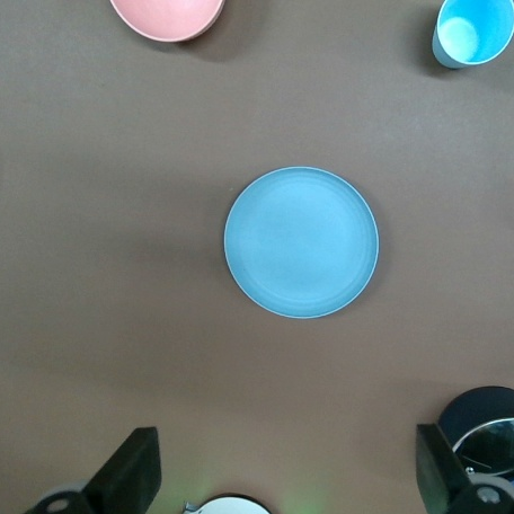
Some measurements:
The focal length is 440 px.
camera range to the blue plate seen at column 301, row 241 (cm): 58.5
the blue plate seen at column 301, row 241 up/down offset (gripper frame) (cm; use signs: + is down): -5.1
